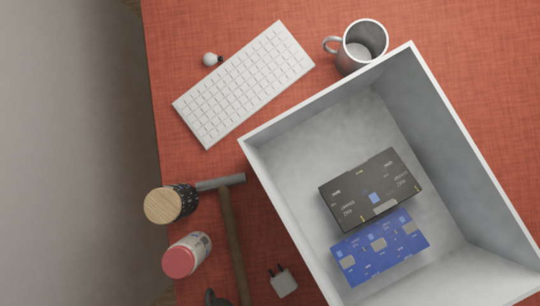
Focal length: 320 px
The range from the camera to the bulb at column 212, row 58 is 70 centimeters.
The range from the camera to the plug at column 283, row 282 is 67 centimeters.
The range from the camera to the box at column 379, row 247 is 63 centimeters.
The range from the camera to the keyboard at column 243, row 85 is 70 centimeters.
